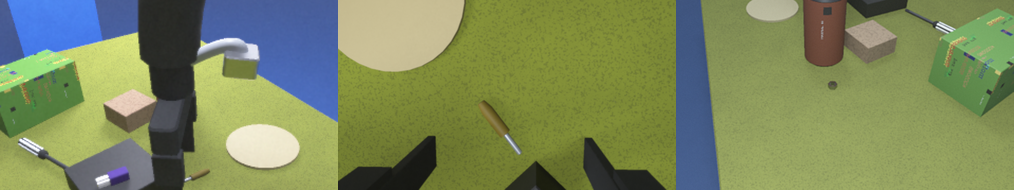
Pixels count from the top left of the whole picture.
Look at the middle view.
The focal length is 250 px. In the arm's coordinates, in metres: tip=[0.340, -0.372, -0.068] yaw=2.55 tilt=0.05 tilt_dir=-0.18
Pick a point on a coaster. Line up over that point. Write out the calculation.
Coaster: at (394, 13)
Spot straight below the gripper: (511, 147)
Gap right in the image ≈ -0.077 m
Gap up in the image ≈ 0.093 m
Image right, in the arm's axes = (cos(yaw), sin(yaw)) = (cos(2.55), sin(2.55)) = (-0.830, 0.558)
Image up, in the arm's axes = (-sin(yaw), cos(yaw)) = (-0.558, -0.830)
Move = gap right · image right + gap up · image up = -0.077 · (-0.830, 0.558) + 0.093 · (-0.558, -0.830) = (0.012, -0.120) m
Goal = tip + move = (0.340, -0.372) + (0.012, -0.120) = (0.352, -0.492) m
Distance to move = √(0.012² + (-0.120)²) = 0.121 m
Lined up before moving (within 0.02 m)? 0.121 ≥ 0.02, so no
